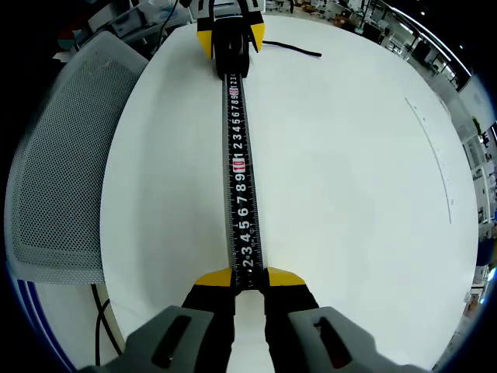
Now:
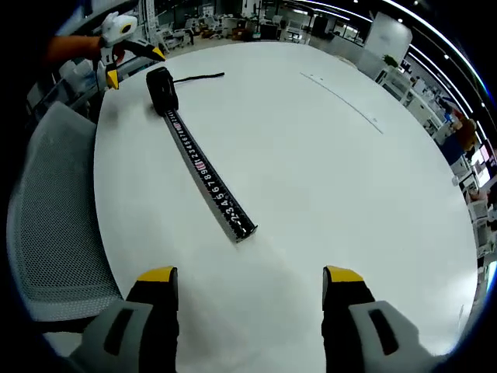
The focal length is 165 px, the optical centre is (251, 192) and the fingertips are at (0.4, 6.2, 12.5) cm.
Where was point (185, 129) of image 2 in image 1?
[242, 103]
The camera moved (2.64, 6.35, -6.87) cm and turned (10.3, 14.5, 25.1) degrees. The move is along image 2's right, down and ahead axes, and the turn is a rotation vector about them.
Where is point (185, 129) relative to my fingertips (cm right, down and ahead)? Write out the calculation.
Match in image 1: (242, 103)
Lens distortion: too large to triangulate
Estimated depth ~ 22.8 cm
Right of the camera ~ -10.3 cm
Down from the camera ~ -9.8 cm
Offset = (right, down, depth) - fingertips = (-10.3, -9.8, 22.8) - (0.4, 6.2, 12.5) = (-10.7, -16.0, 10.3) cm
Between the fingers? no
